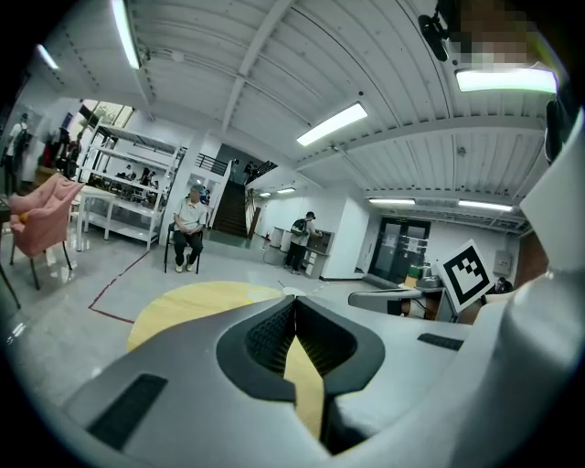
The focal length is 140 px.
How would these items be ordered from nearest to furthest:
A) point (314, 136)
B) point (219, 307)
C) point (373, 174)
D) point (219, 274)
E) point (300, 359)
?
point (300, 359)
point (219, 307)
point (314, 136)
point (219, 274)
point (373, 174)

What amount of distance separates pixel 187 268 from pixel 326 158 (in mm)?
3395

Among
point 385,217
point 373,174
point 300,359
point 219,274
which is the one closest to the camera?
point 300,359

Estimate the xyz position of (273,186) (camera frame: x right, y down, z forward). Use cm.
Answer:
(-89.9, -209.5, 592.8)

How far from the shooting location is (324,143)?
102.51 inches

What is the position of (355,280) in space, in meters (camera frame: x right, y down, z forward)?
(2.291, 1.776, 4.771)

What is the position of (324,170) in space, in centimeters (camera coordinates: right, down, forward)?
(89.4, -180.5, 372.7)

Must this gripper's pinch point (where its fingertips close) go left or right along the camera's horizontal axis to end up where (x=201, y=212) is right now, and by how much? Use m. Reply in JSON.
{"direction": "left", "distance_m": 1.456}

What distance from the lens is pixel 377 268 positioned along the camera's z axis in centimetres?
495.7

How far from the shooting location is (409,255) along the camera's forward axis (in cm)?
417.7

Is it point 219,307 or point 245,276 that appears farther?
point 245,276

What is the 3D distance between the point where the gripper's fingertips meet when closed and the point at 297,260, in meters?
3.74

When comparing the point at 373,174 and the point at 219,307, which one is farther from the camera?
the point at 373,174

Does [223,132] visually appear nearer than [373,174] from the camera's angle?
Yes

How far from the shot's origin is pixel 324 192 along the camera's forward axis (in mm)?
4437

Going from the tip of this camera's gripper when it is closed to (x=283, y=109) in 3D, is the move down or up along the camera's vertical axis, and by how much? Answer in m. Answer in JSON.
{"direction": "up", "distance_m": 2.194}

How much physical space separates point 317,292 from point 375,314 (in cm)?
306.3

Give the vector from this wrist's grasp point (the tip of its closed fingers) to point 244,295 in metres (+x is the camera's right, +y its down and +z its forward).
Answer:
(-0.204, 0.196, 0.392)

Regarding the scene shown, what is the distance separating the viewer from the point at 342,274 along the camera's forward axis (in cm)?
418.2

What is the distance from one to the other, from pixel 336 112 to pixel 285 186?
4.36m

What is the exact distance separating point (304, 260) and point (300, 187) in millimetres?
2964

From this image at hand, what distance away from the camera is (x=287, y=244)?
4782mm

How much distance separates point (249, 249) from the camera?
365.1 cm

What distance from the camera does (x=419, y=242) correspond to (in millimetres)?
3976

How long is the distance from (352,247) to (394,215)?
7.028ft

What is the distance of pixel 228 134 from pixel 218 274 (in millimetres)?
3109

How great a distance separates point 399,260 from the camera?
14.360 ft
